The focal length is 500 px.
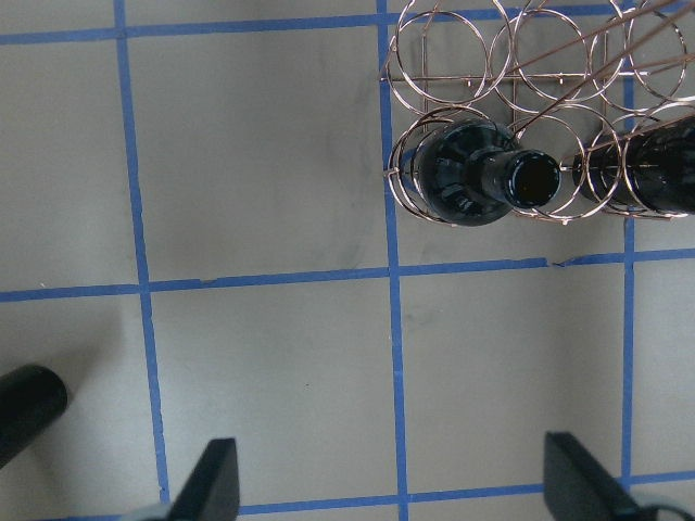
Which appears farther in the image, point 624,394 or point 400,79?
point 624,394

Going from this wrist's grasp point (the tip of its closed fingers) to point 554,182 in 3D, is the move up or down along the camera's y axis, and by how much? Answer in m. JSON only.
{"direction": "up", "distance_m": 0.095}

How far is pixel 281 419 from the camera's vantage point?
0.507 meters

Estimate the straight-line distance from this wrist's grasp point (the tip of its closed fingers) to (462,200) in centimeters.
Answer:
19.7

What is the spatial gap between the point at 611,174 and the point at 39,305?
1.759ft

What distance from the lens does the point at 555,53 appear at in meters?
0.476

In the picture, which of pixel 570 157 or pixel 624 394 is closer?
pixel 570 157

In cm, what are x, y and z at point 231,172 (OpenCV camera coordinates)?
(-11.6, -8.1, 47.8)

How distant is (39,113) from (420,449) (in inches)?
19.45

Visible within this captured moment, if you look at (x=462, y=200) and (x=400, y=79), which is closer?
(x=462, y=200)

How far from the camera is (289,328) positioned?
497mm

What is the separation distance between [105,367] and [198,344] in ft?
0.309

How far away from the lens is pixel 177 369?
49.8 centimetres

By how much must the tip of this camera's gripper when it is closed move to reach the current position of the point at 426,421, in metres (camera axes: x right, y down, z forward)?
(0.063, 0.108, 0.353)

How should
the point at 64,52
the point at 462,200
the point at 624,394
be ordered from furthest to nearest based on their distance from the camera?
the point at 624,394, the point at 64,52, the point at 462,200

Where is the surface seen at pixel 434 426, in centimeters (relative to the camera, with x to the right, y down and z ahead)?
(8.3, 17.3, 51.4)

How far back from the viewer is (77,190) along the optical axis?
475 millimetres

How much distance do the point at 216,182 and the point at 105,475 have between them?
0.319m

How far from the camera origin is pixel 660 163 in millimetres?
352

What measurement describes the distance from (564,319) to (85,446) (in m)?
0.500

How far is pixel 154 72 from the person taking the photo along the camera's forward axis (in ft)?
1.525

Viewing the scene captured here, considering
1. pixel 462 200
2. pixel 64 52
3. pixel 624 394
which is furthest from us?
pixel 624 394

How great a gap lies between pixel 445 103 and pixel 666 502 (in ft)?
1.575

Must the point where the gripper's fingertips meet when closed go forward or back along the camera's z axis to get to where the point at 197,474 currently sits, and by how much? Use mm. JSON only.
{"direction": "back", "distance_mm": 38}

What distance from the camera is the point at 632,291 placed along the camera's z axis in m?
0.505

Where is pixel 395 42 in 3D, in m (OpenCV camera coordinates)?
(0.038, -0.197, 0.461)

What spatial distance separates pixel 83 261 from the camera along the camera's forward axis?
1.584 ft
